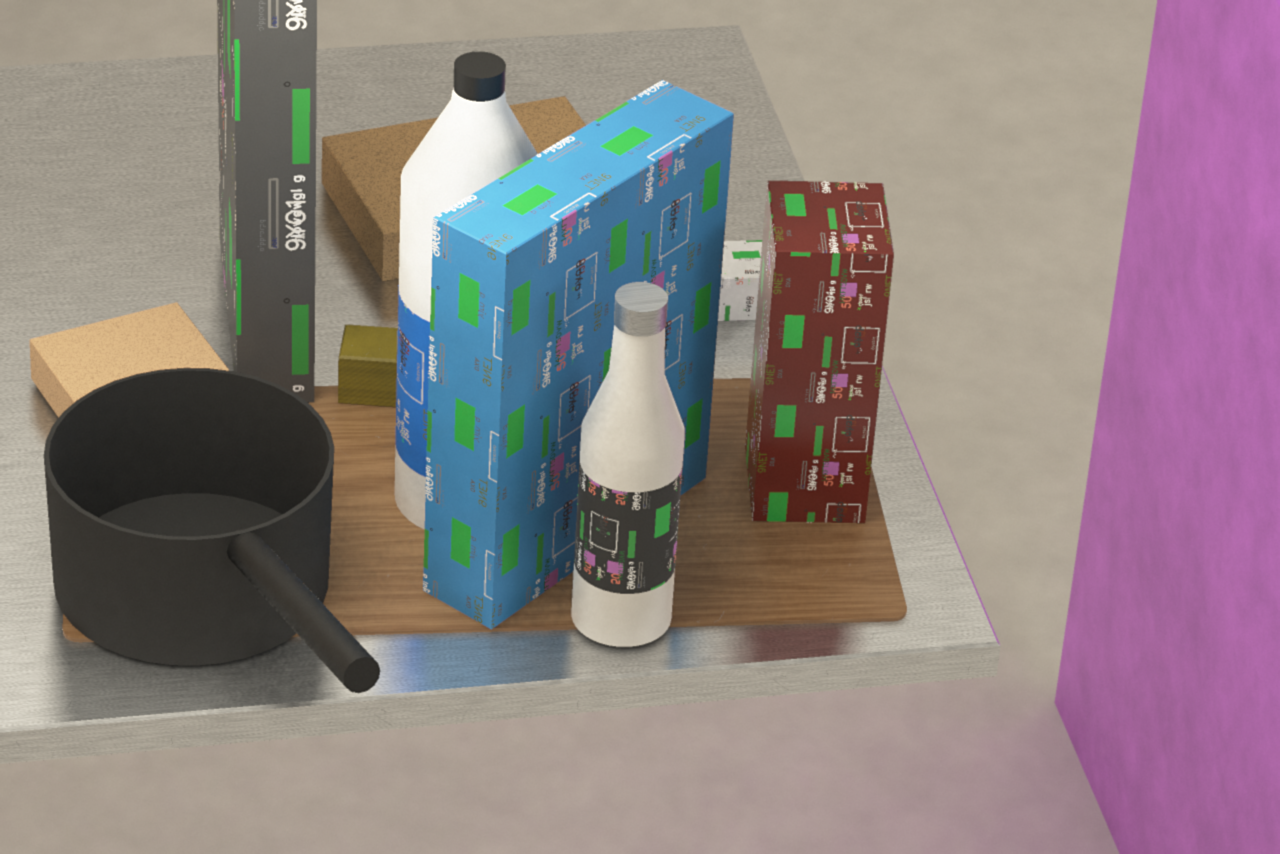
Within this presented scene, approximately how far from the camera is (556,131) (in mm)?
2807

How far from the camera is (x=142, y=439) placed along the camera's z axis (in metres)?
2.474

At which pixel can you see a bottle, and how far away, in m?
(629, 483), 2.343 m

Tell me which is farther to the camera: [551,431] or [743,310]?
[743,310]

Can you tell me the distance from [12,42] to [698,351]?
197.2 centimetres

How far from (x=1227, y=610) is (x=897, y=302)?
1000 millimetres

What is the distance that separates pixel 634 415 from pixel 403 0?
2.139m

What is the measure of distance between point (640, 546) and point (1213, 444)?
79.2 centimetres

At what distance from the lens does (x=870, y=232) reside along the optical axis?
2422 mm

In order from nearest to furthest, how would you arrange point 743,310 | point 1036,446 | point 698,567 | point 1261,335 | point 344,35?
point 698,567, point 743,310, point 1261,335, point 1036,446, point 344,35

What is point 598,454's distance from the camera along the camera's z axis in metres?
2.340

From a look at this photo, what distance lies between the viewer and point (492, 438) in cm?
234.0

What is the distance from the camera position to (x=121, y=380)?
2.443 metres

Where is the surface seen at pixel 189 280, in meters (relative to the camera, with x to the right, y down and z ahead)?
(-0.300, -0.097, 2.706)

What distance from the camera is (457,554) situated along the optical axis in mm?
2409

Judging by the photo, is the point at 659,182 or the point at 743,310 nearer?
the point at 659,182

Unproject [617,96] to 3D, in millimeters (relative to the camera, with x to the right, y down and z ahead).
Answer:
(-16, -238, 2923)

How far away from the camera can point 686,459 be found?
252.3cm

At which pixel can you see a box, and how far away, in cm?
[555, 331], 233.7 cm
